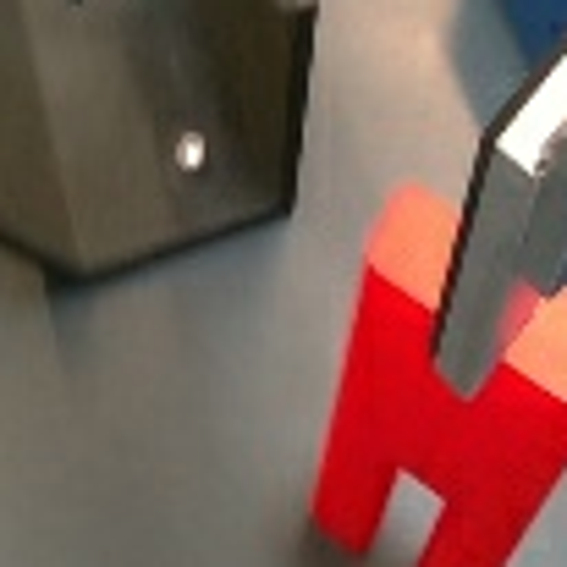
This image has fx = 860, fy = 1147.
**Question:** distance camera the spot at pixel <19, 360>
Answer in mm.
**Answer:** 274

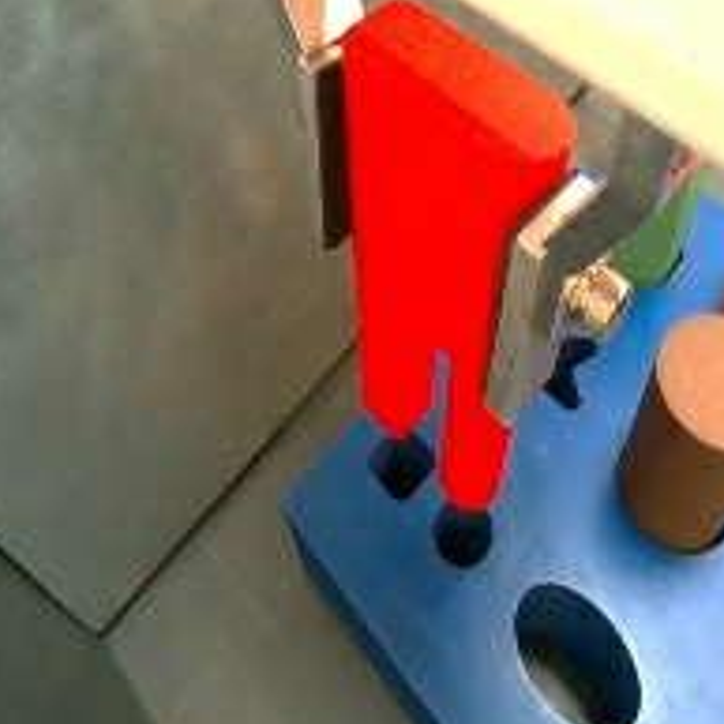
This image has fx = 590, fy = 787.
**Question:** distance camera the spot at pixel <669, 680>
Answer in mm.
**Answer:** 183

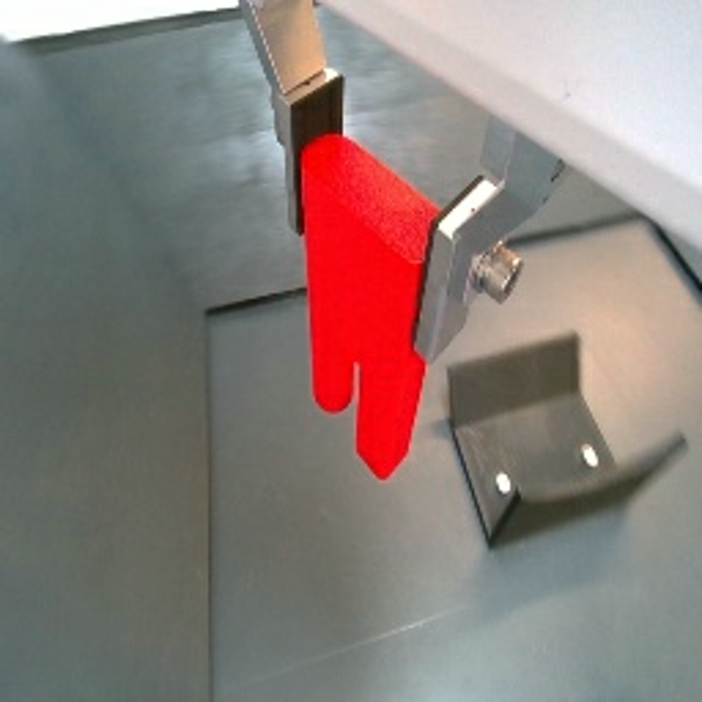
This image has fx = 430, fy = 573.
**Question:** distance camera the spot at pixel <300, 483>
Answer in mm.
**Answer:** 349

